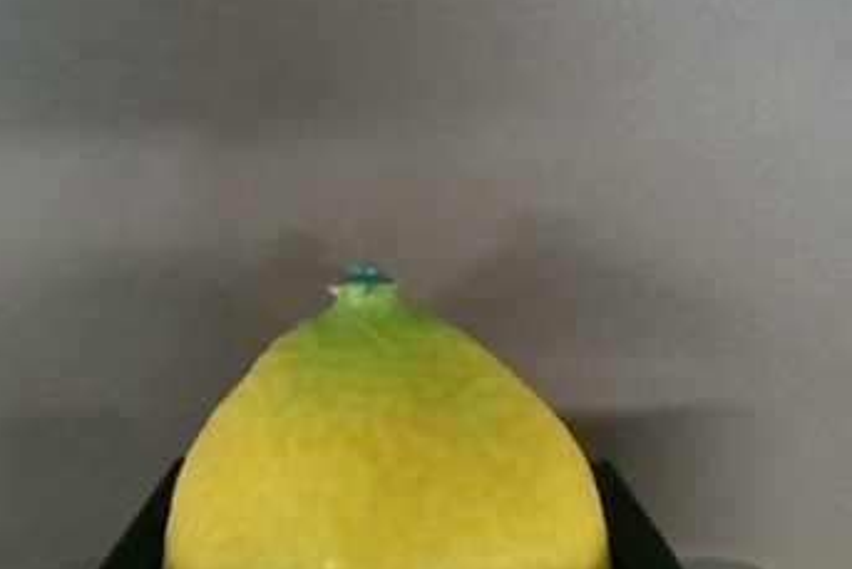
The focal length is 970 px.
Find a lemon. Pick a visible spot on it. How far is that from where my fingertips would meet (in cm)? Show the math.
Where the fingertips would meet: at (399, 493), depth ≈ 16.4 cm
Lemon: at (388, 567), depth ≈ 10.7 cm
Forward = object depth − fingertip depth = 10.7 − 16.4 = -5.7 cm
Right of the fingertips ≈ 0.3 cm
Down from the fingertips ≈ -1.2 cm
Straight-line distance = √(forward² + right² + down²) = √((-5.7)² + 0.3² + (-1.2)²) = 5.8 cm
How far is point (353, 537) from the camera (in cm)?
10.8
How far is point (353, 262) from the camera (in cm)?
15.8
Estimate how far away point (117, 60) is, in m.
0.151
